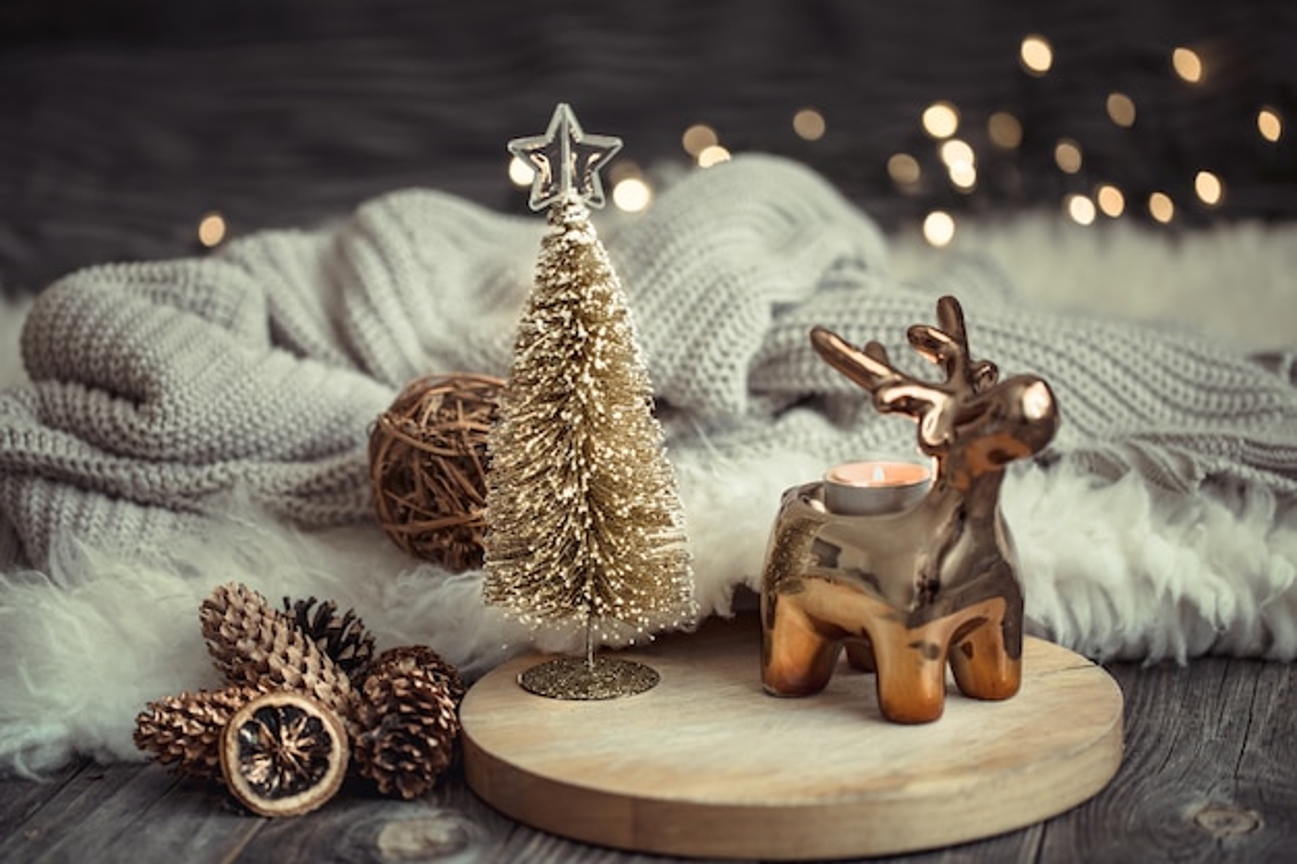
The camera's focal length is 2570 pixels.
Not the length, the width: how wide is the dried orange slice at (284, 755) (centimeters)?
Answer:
4.3
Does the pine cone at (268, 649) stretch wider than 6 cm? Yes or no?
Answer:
No.
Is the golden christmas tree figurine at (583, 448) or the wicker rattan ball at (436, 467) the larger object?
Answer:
golden christmas tree figurine
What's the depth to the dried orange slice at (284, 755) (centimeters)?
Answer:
84.8
